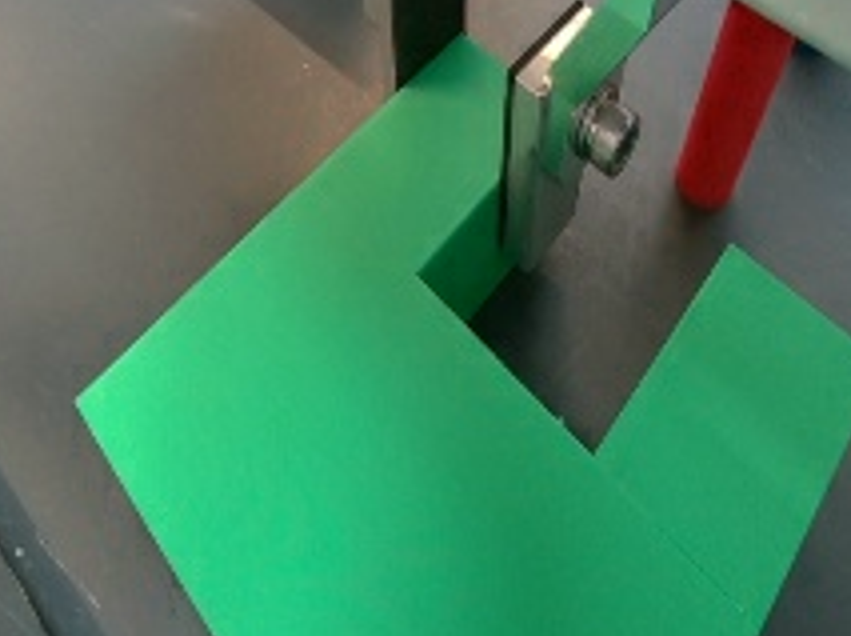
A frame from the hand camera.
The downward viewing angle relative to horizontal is 57 deg.
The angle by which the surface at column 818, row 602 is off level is 0 deg.
